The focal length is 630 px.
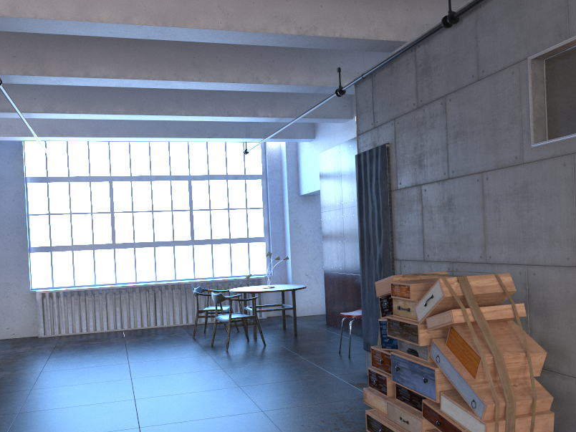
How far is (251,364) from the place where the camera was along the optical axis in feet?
26.8

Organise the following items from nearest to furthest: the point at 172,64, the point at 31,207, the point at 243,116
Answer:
1. the point at 172,64
2. the point at 243,116
3. the point at 31,207

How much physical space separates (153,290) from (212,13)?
7930 mm

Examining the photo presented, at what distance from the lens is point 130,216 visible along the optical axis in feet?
41.9

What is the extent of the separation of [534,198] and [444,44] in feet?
5.75

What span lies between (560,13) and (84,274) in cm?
1051

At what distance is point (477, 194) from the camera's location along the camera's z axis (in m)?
4.85

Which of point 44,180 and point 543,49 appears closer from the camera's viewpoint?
point 543,49

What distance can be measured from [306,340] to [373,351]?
4.74 m

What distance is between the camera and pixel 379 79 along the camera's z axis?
6.58 meters

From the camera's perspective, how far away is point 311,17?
236 inches

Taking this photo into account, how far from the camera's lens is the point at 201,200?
43.1ft

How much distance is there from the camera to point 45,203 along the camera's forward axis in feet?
40.5

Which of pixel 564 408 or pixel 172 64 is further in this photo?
pixel 172 64

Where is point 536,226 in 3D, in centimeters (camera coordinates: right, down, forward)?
(166, 7, 416)

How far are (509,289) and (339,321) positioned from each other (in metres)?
7.11

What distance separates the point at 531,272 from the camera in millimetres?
4226

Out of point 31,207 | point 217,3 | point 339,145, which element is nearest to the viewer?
point 217,3

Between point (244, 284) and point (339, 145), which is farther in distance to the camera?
point (244, 284)

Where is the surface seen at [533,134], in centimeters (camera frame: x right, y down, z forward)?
(164, -55, 419)

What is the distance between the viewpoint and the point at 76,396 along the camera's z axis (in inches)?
271

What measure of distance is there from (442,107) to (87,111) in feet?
18.3

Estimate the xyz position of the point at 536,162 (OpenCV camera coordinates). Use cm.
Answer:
(165, -35, 416)
